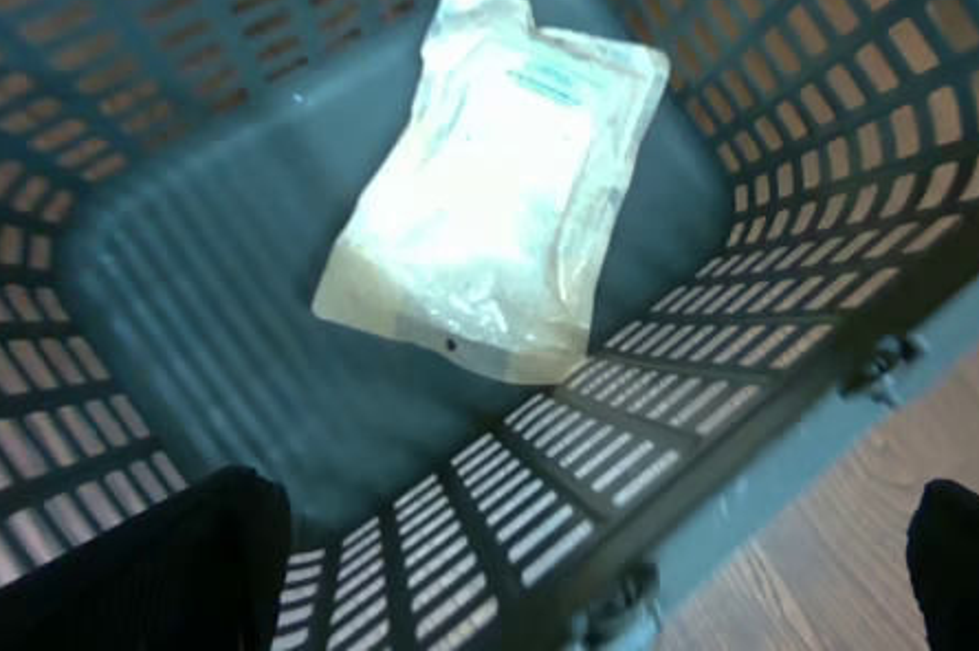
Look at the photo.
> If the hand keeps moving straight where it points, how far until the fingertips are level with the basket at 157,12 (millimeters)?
241 mm
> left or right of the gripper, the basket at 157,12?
left
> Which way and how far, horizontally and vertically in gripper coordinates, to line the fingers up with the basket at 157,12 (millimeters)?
182 mm left, then 34 mm up
